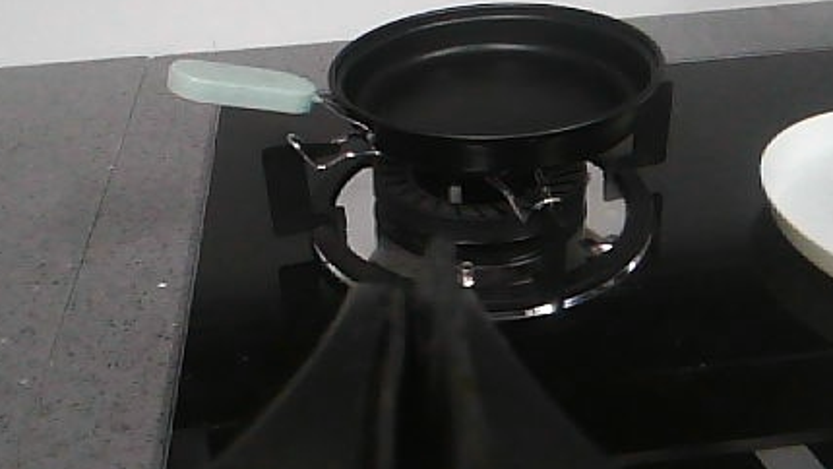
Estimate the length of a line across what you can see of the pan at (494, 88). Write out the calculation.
Actual span ≈ 19.8 cm
Opposite edges: (242, 107), (664, 76)
Apparent span = √((664 − 242)² + (107 − 76)²) = 423 px
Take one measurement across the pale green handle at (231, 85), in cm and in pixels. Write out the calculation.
Actual span ≈ 6.5 cm
Opposite edges: (169, 77), (317, 97)
Apparent span = √((317 − 169)² + (97 − 77)²) = 149 px
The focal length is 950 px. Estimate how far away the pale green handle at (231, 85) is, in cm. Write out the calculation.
Depth = focal length × actual span ÷ apparent span = 950 × 6.5 ÷ 149 = 41.4 cm
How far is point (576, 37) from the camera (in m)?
0.52
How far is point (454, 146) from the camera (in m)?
0.41
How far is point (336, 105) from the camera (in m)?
0.45
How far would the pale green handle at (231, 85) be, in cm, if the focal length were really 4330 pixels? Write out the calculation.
Depth = focal length × actual span ÷ apparent span = 4330 × 6.5 ÷ 149 = 188.9 cm
